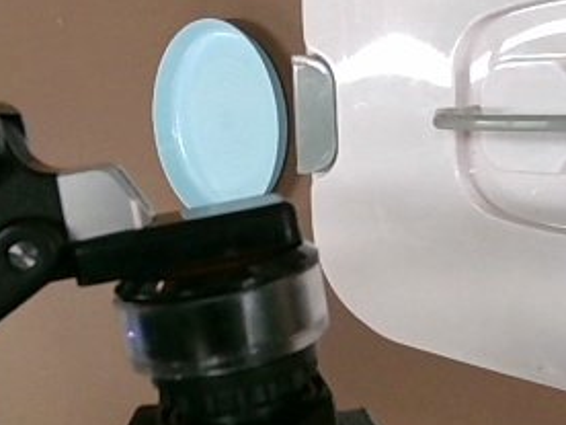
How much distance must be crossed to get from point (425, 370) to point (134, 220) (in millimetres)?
501

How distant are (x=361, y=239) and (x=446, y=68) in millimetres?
102

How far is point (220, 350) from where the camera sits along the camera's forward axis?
12.3 cm

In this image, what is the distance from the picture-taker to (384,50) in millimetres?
384

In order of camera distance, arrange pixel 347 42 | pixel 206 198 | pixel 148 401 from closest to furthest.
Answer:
pixel 347 42 → pixel 206 198 → pixel 148 401

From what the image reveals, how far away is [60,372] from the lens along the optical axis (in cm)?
108.0

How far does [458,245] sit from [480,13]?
107 mm

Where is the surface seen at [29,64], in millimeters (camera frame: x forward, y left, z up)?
(1015, 323, 190)

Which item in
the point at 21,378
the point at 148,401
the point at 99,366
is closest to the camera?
the point at 148,401

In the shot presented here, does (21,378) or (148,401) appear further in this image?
(21,378)

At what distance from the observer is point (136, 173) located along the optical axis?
0.858 metres

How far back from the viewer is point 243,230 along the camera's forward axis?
5.08 inches

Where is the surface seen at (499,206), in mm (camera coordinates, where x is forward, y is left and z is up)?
(352, -97, 3)

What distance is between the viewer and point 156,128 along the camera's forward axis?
2.536 ft

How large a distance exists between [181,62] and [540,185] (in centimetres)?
47.6

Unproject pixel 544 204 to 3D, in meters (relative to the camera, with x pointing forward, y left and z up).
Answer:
(0.334, -0.111, 0.004)

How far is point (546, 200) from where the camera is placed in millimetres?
333

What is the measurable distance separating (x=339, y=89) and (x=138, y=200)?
29.0cm

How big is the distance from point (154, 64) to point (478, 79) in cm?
51.5

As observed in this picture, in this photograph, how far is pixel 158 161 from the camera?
82.3 cm

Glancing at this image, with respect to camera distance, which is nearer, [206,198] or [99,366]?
[206,198]

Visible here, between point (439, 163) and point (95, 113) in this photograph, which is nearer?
point (439, 163)

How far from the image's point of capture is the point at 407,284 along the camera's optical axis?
398 mm
